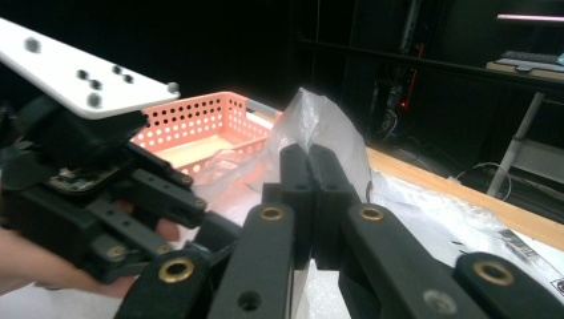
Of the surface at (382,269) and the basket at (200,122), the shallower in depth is the surface at (382,269).
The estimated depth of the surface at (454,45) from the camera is 1702 mm.
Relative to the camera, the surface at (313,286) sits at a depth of 269 mm.
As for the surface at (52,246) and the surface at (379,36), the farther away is the surface at (379,36).
